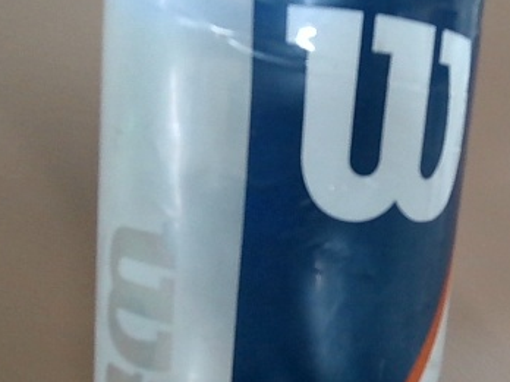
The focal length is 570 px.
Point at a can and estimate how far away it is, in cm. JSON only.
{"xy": [292, 27], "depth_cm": 9.1}
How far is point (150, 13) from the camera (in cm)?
9.6
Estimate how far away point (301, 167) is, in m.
0.095
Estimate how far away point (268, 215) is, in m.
0.096
